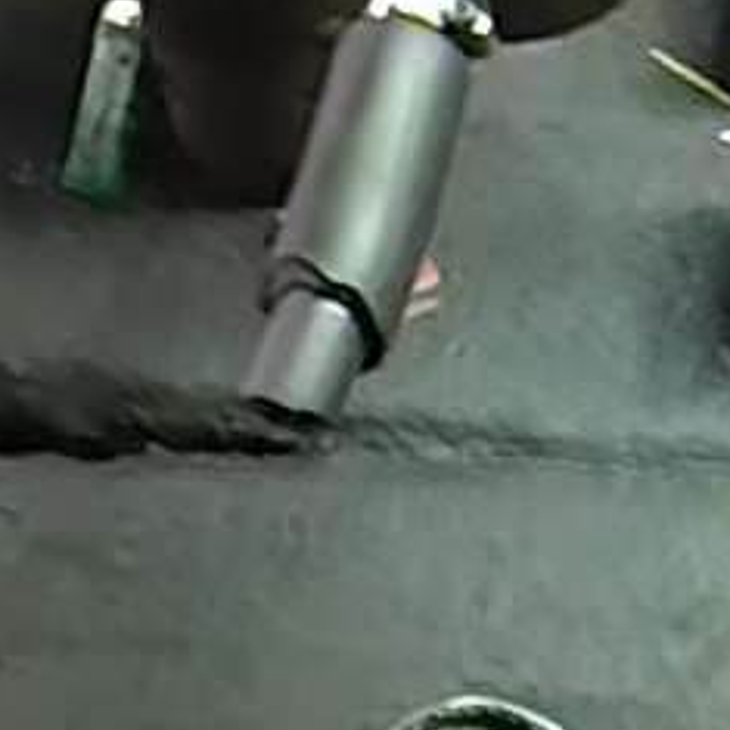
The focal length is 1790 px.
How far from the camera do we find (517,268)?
62.7 centimetres

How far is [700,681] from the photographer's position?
0.562 meters

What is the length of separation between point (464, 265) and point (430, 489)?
8.3 centimetres

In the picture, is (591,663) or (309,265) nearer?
(309,265)

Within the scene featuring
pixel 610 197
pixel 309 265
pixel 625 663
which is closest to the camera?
pixel 309 265

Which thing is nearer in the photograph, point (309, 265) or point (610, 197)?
point (309, 265)

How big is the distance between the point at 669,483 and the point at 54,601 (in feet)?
0.672

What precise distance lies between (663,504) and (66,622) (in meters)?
0.198

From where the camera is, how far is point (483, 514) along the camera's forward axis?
593mm

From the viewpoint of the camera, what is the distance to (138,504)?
0.615 meters

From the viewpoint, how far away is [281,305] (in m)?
0.359

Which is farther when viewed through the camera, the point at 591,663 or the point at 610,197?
the point at 610,197

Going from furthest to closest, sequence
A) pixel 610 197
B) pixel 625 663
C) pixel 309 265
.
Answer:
pixel 610 197, pixel 625 663, pixel 309 265

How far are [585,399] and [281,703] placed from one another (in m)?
0.140

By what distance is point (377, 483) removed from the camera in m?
0.606

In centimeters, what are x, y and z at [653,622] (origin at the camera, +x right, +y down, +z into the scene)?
(9.2, 8.2, 57.2)

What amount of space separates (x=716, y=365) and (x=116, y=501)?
207mm

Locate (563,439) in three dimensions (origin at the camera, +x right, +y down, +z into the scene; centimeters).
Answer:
(6.7, 2.5, 60.0)

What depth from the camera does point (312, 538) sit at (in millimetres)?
602

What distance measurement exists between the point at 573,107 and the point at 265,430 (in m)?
0.162

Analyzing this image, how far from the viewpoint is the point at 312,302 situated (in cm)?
35.6

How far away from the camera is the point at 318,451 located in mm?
616

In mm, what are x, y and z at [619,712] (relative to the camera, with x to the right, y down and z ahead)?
(80, 108, 563)
